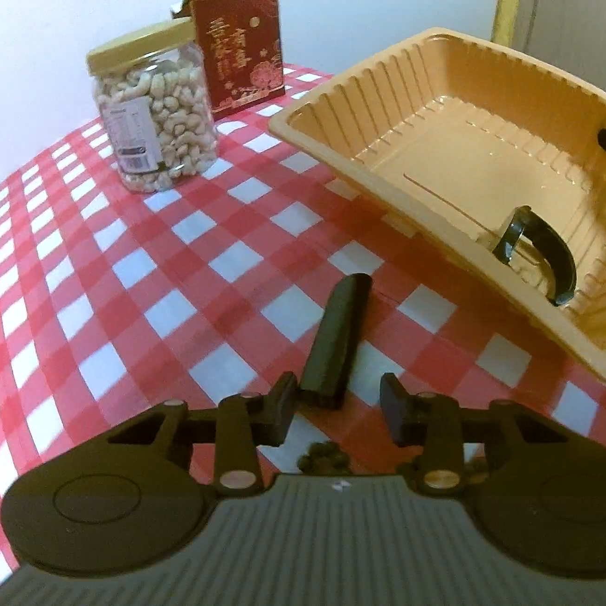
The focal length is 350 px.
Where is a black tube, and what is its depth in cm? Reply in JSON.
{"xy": [336, 340], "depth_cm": 16.6}
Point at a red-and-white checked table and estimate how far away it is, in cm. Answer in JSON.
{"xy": [117, 261], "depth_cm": 22.0}
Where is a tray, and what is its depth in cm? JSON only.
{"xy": [396, 70], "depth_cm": 25.3}
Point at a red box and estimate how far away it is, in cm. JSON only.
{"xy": [240, 51], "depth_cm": 30.0}
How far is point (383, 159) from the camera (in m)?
0.28
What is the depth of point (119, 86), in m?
0.19
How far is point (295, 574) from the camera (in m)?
0.04
